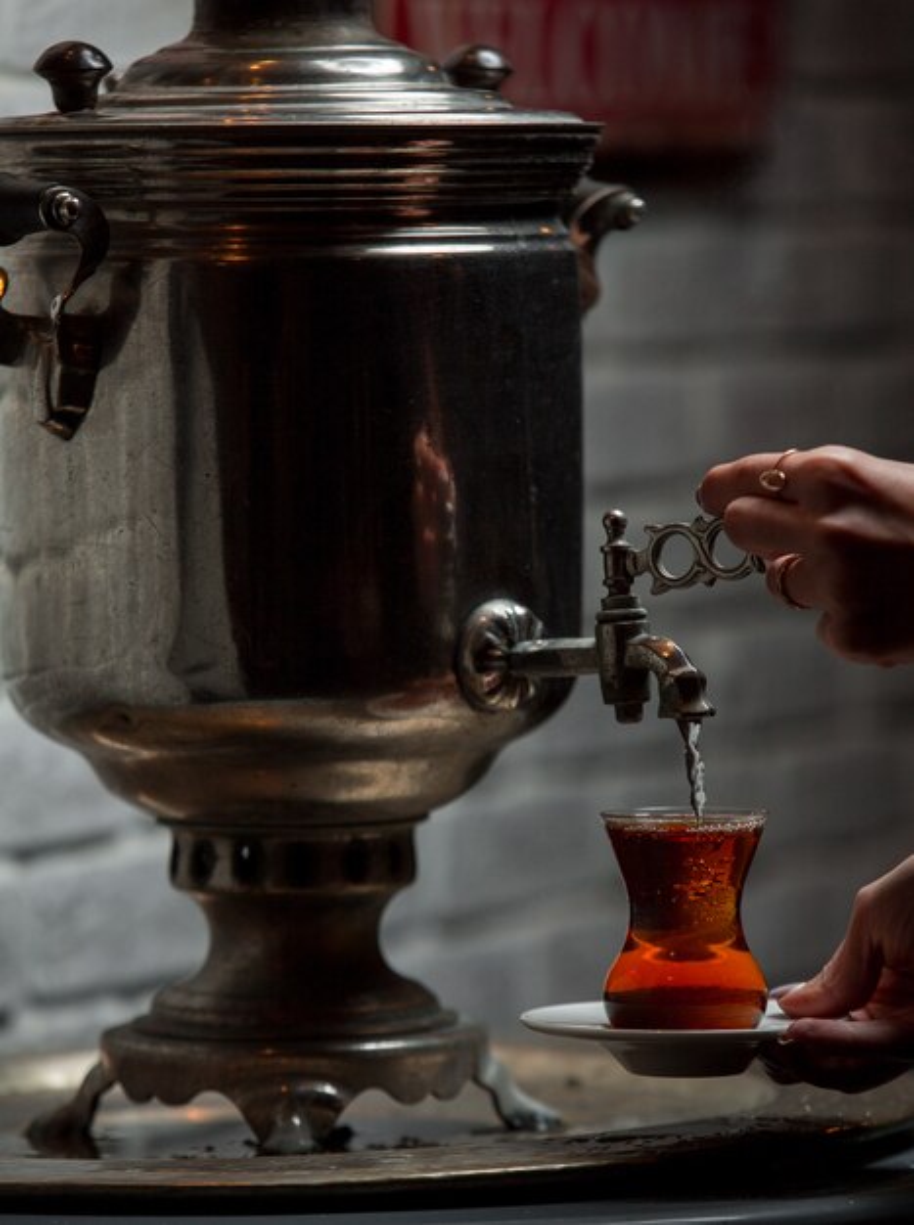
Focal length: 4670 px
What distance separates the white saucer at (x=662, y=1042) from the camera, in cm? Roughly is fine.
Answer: Approximately 185 cm.
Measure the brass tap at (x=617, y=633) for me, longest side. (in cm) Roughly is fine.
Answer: Approximately 13 cm.
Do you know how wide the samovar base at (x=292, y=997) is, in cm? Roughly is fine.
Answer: Approximately 18 cm.
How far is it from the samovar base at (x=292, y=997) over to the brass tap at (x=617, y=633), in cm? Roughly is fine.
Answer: Approximately 23 cm.
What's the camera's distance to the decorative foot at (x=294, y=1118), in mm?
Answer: Approximately 1965 mm.
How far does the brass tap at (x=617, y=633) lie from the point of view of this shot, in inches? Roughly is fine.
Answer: Approximately 75 in.
